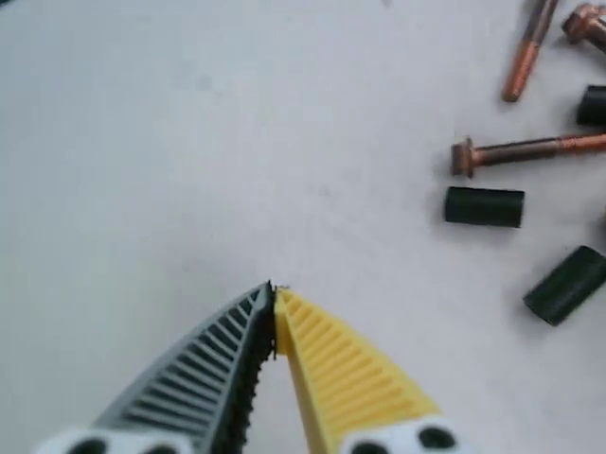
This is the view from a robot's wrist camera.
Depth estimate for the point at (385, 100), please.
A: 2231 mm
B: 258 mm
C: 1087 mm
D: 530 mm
B

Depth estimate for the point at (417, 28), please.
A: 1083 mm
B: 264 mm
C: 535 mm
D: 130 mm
B

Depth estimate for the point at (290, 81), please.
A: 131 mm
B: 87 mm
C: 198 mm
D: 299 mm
D

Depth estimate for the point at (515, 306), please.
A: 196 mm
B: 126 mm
A

